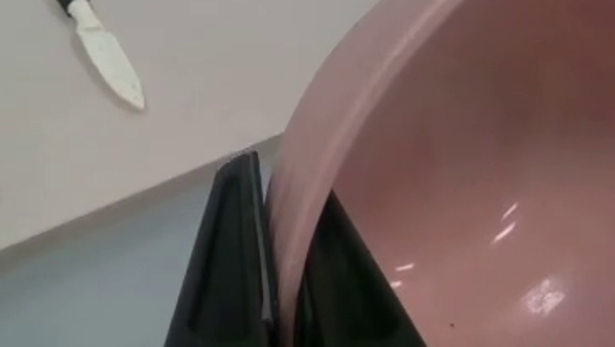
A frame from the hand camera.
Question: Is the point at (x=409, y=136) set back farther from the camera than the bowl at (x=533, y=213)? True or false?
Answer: false

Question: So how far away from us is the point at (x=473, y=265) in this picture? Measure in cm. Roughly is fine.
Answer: 17 centimetres

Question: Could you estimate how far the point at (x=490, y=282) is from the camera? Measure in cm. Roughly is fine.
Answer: 17 centimetres

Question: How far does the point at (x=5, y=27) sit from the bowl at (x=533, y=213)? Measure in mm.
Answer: 402 millimetres

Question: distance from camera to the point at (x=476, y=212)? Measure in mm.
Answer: 170 millimetres

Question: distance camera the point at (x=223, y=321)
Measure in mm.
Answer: 77 millimetres

